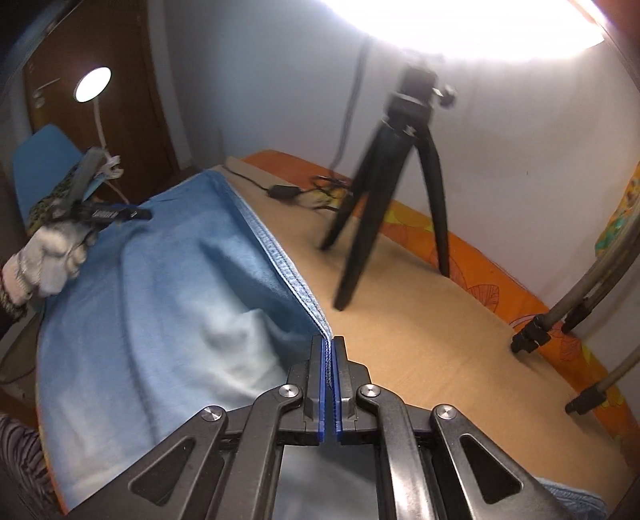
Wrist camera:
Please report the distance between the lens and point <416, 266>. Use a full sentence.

Measured from the camera, point <416, 266> is 263 millimetres away.

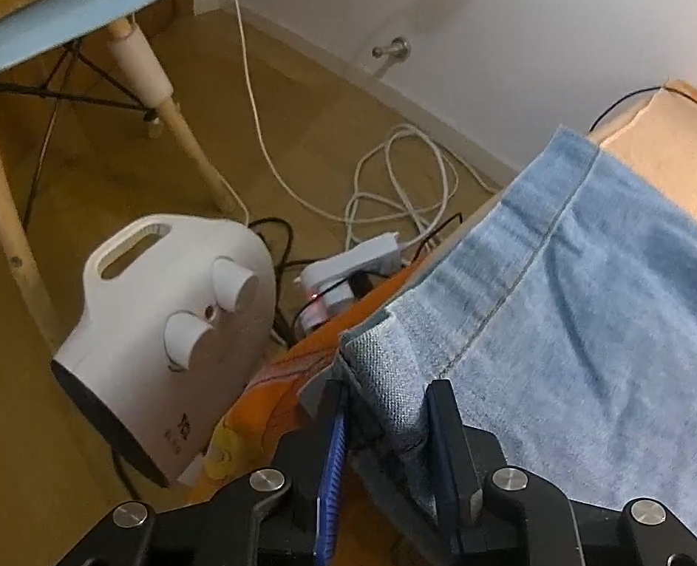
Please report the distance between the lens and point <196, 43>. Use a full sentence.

Measured from the camera, point <196, 43> is 979 millimetres away.

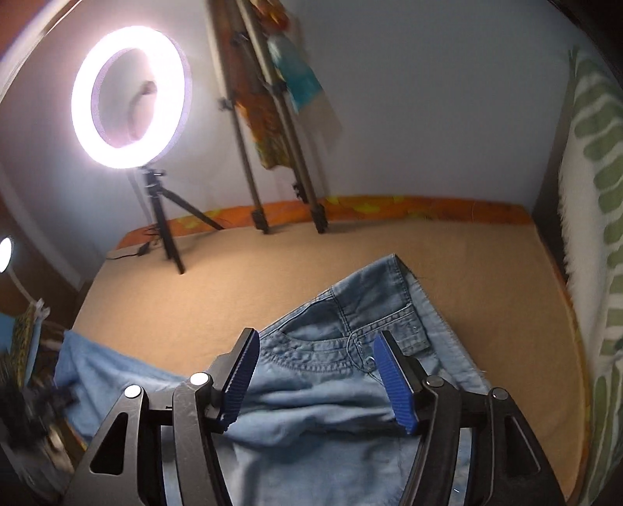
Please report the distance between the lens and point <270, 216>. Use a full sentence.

Measured from the camera, point <270, 216> is 480 millimetres away.

